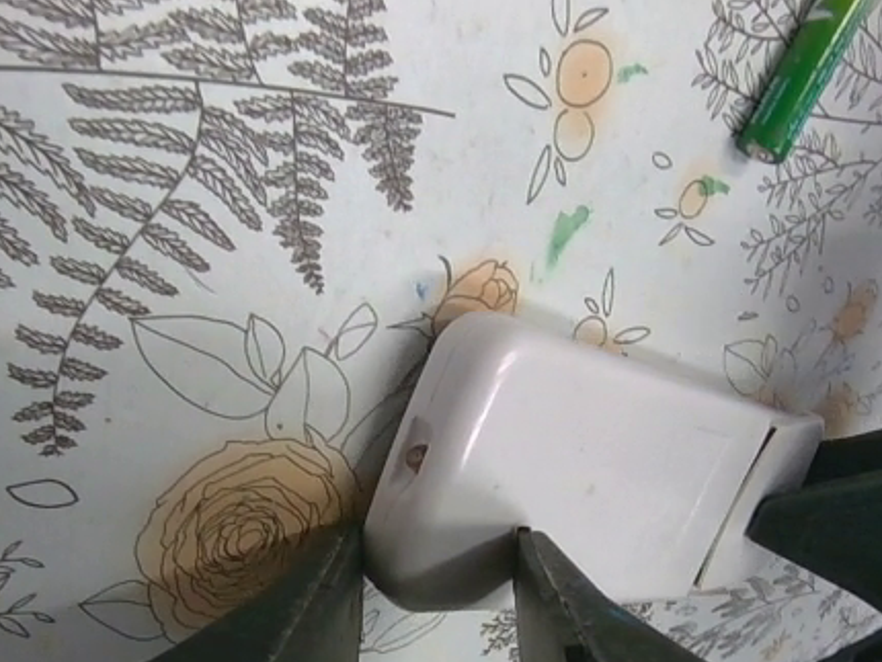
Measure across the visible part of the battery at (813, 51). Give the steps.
Real size ≈ 1.0 cm
Opposite edges: (793, 40), (838, 65)
Size in pixels = √((838 − 793)² + (65 − 40)²) = 51 px
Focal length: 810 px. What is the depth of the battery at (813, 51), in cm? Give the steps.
Distance from the camera = focal length × real size ÷ size in pixels = 810 × 1.0 ÷ 51 = 15.9 cm
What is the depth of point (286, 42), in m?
0.106
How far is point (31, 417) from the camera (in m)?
0.108
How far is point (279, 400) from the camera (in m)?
0.130
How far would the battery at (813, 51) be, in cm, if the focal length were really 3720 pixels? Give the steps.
Distance from the camera = focal length × real size ÷ size in pixels = 3720 × 1.0 ÷ 51 = 72.9 cm
